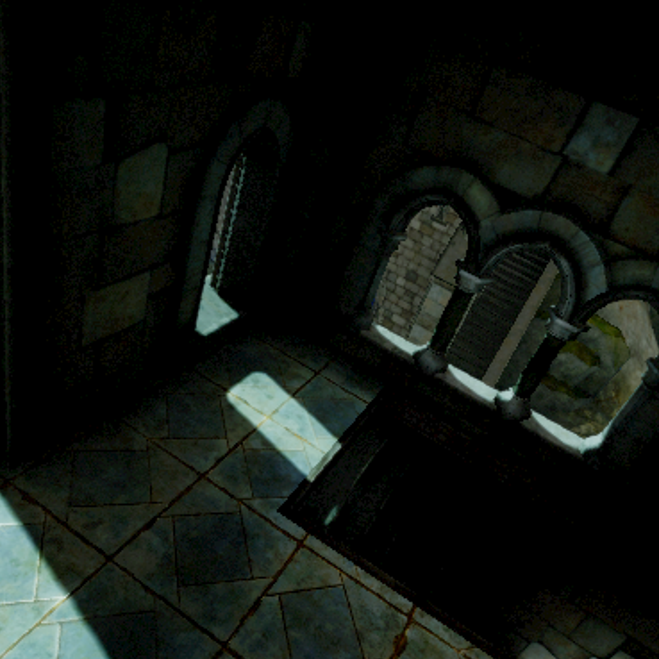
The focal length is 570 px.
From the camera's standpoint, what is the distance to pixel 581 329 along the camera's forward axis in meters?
5.12

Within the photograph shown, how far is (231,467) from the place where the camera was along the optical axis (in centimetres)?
469

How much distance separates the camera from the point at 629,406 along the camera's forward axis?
522cm

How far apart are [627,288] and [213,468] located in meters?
3.77

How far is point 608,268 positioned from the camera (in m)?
4.81

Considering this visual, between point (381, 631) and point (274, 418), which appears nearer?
point (381, 631)

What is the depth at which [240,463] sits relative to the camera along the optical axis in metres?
4.75

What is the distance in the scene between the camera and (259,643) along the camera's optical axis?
3.60m

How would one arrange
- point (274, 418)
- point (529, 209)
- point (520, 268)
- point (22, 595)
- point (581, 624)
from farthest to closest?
point (520, 268) > point (581, 624) > point (274, 418) > point (529, 209) > point (22, 595)

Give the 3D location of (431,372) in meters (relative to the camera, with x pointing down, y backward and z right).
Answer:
(0.45, -5.96, 1.09)

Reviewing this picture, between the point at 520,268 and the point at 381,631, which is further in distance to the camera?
the point at 520,268

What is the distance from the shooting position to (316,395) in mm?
5747

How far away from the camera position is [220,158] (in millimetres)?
4381

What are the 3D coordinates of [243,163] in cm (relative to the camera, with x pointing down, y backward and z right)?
(-152, -530, -77)

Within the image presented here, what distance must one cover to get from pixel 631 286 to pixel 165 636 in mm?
4419

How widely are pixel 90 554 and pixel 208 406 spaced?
5.52 ft

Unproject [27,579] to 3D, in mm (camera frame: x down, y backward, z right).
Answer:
(1530, -3530, -1832)

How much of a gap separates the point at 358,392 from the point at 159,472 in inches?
89.6

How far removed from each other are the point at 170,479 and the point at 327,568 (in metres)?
1.37

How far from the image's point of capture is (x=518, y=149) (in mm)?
4828

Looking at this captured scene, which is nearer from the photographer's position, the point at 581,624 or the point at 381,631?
the point at 381,631

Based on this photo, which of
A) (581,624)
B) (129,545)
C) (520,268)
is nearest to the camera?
(129,545)

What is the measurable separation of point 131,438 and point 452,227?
14.7m
